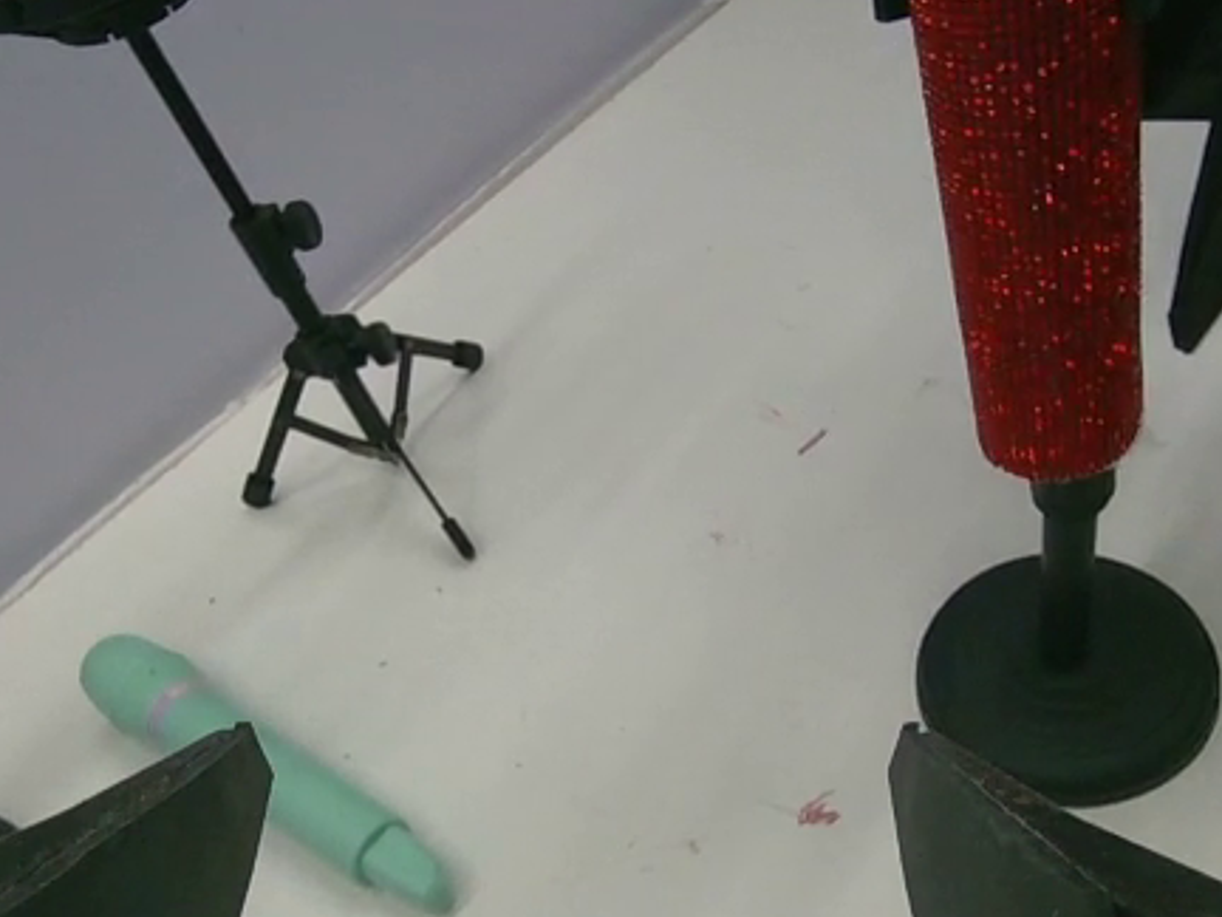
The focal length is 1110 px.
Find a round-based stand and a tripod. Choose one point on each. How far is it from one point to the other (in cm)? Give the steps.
Round-based stand: at (1090, 734), depth: about 40.3 cm
Tripod: at (329, 346), depth: about 54.2 cm
Difference in the image plane: about 36.1 cm
Depth difference = 54.2 - 40.3 = 13.9 cm
Total distance = sqrt(difference in the image plane^2 + depth difference^2) = sqrt(36.1^2 + 13.9^2) = 38.7 cm
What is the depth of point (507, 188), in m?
0.779
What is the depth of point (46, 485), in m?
0.658
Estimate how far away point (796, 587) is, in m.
0.496
